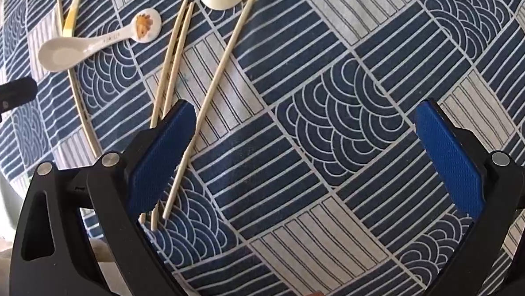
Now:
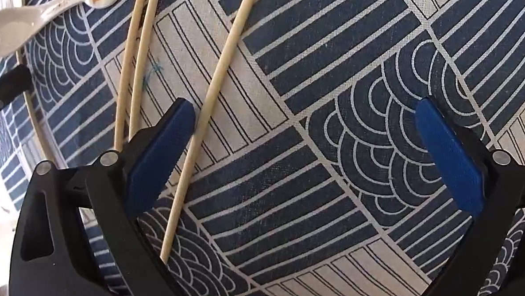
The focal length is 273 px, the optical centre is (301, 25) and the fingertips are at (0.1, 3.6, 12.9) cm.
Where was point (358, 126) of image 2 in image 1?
[308, 113]
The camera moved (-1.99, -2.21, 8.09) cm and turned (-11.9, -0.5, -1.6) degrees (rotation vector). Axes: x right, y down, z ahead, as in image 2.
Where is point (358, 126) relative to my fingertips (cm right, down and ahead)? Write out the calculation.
In image 1: (308, 113)
Lens distortion: small
Without the rotation = (308, 113) rotated by (11.9, 0.5, 1.6) degrees = (308, 54)
Disparity in y = 54 − 126 = -72 px
Pixels from centre = 54 − 25 = 29 px
Depth = (focal length × move down − pixels from centre × move ahead) ÷ disparity = (273 × (-2.21) − 29 × 8.09) ÷ (-72) = (-603.33 − 234.61) ÷ (-72) = -837.94 ÷ (-72) = 11.6 cm
Right of the camera ≈ 2.6 cm
Down from the camera ≈ 4.6 cm
From the fingertips = (right, down, depth) − fingertips = (2.6, 4.6, 11.6) − (0.1, 3.6, 12.9) = (2.5, 1.0, -1.3) cm
If I closed now, would that point be between the fingertips? maybe
